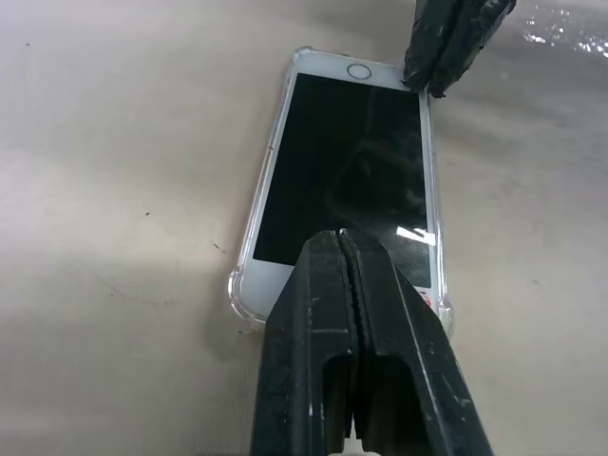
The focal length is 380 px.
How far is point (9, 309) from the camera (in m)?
0.10
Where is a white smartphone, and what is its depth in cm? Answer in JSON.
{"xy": [349, 161], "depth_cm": 12.4}
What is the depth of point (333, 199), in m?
0.11
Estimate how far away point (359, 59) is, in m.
0.15
